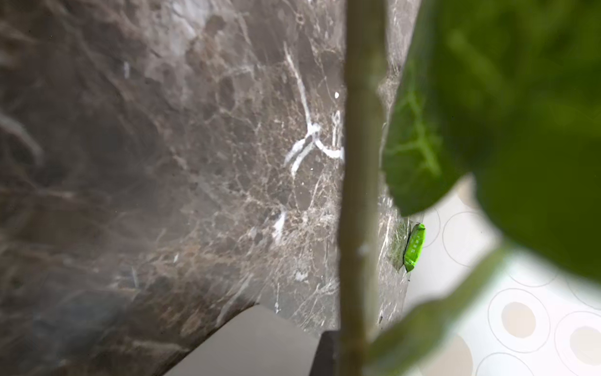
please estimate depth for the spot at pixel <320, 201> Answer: Approximately 19.6 centimeters.
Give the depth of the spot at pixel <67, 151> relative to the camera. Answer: Approximately 7.9 centimeters.
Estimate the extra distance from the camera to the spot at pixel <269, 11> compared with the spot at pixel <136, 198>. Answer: Approximately 2.5 centimeters.
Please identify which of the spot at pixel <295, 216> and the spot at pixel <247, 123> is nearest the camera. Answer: The spot at pixel <247, 123>.
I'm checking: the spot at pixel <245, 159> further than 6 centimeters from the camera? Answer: Yes.
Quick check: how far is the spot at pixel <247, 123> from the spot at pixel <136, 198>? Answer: Approximately 4.6 centimeters.
